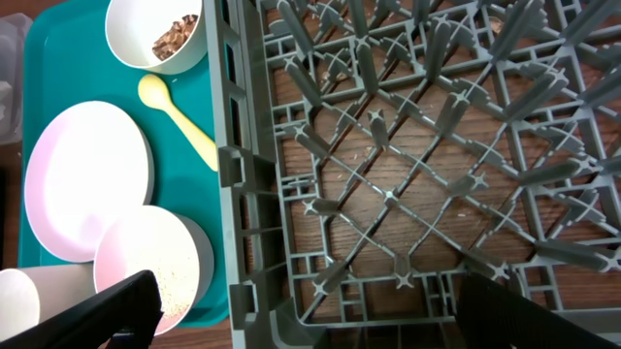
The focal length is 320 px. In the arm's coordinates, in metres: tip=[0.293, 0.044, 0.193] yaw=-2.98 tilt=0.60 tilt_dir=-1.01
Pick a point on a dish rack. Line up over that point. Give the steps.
Dish rack: pixel (389, 174)
Where the gripper would land: (362, 238)
Gap right in the image ≈ 0.023 m
Gap up in the image ≈ 0.056 m
Image right, in the arm's axes = (cos(yaw), sin(yaw)) = (cos(-2.98), sin(-2.98)) = (-0.987, -0.161)
Image up, in the arm's axes = (-sin(yaw), cos(yaw)) = (0.161, -0.987)
Move = gap right × image right + gap up × image up = 0.023 × (-0.987, -0.161) + 0.056 × (0.161, -0.987) = (-0.014, -0.059) m
Goal = tip + move = (0.293, 0.044) + (-0.014, -0.059) = (0.279, -0.015) m
Distance to move = √((-0.014)² + (-0.059)²) = 0.061 m
Lined up before the move (within 0.02 m)? 0.061 ≥ 0.02, so no
